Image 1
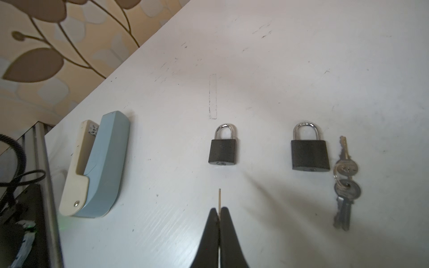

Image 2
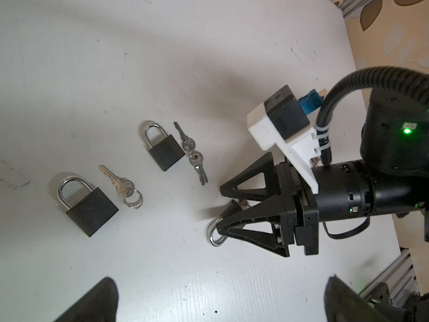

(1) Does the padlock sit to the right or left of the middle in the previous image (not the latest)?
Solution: right
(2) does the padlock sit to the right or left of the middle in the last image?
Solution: left
